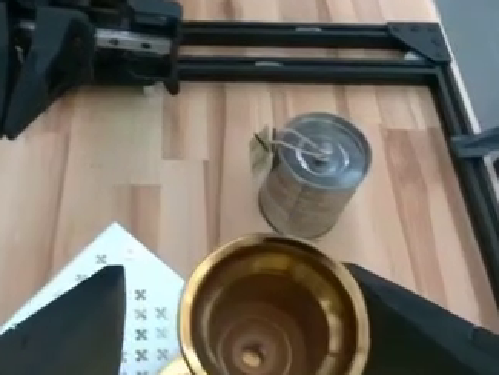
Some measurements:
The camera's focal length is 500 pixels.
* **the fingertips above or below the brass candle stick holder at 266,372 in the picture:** above
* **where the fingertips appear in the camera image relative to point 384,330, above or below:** above
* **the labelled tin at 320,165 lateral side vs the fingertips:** right
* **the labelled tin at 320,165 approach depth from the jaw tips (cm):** 28.1
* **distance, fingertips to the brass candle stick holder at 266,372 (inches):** 0.9
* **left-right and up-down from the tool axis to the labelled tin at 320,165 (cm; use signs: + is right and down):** 9.6, 5.7
